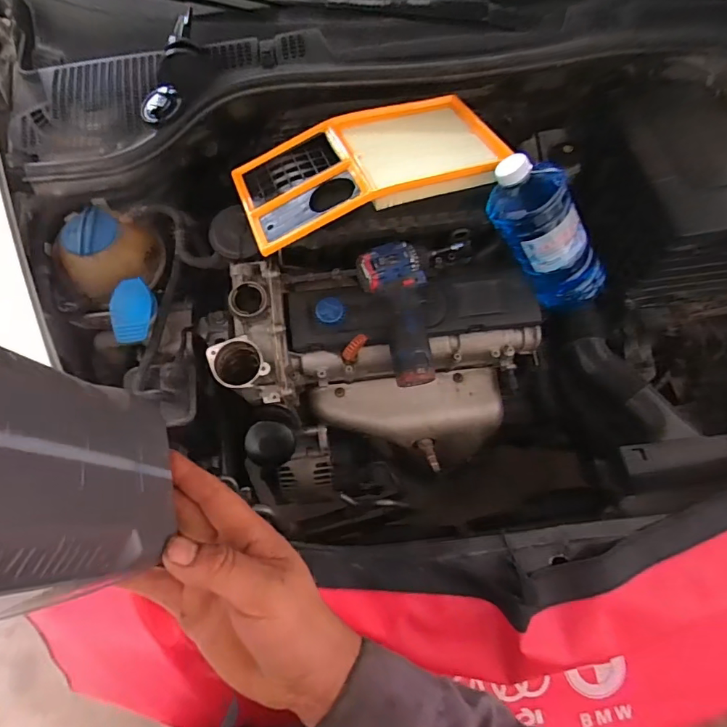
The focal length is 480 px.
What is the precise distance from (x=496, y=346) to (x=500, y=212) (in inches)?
7.88

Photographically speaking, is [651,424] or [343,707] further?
[651,424]

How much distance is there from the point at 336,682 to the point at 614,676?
617 mm

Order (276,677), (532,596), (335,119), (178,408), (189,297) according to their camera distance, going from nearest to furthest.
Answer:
(276,677) < (532,596) < (178,408) < (335,119) < (189,297)

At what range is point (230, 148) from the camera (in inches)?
33.63

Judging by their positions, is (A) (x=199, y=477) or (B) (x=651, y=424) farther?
(B) (x=651, y=424)

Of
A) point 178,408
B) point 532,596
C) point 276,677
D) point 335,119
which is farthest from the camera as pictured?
point 335,119

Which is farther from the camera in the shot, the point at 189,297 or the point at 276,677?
the point at 189,297

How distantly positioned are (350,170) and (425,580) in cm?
52.5

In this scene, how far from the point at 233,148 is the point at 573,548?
0.826 m

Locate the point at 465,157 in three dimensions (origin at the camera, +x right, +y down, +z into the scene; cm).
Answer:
(13.8, -28.0, 65.3)

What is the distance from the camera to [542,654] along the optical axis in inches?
21.34

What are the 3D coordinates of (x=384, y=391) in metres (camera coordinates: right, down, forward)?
(0.034, 0.046, 0.796)

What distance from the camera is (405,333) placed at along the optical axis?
659mm

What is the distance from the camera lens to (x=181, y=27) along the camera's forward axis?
688 millimetres

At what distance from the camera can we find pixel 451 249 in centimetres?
73.5

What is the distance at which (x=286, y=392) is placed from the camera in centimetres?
69.0

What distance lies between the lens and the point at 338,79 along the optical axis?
724 millimetres

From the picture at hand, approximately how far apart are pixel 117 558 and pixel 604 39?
923 millimetres

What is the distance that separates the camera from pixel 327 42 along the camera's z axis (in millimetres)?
725

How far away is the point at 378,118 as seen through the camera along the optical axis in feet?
2.392

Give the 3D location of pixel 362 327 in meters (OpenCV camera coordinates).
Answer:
(-0.002, -0.052, 0.696)

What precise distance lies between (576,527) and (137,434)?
1.702 ft
